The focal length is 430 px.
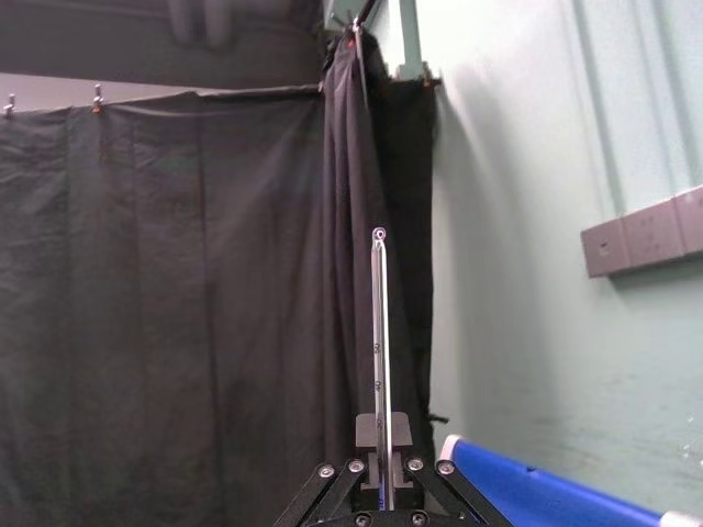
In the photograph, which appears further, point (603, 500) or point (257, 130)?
point (257, 130)

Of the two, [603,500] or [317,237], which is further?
[317,237]

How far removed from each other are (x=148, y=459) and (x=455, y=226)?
104.7 cm

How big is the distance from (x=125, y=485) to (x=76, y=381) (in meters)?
0.302

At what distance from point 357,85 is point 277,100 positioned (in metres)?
0.337

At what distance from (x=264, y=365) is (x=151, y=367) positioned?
300 mm

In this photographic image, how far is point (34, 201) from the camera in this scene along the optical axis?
1.230 metres

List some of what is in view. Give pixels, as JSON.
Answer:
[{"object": "thermometer", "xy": [379, 350]}]

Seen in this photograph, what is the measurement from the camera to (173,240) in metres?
1.208

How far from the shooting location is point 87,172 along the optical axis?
4.077 feet

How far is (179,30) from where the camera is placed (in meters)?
2.762

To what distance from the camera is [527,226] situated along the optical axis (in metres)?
0.963

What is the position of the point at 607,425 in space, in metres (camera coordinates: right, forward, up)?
(0.449, 0.764, -0.277)

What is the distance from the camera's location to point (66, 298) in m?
1.174

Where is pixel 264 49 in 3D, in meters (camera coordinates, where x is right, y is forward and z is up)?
(-0.612, 2.871, 1.475)

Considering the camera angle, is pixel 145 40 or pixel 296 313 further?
pixel 145 40

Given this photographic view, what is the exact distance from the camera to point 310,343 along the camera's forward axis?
1.157m

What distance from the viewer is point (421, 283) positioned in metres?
1.239
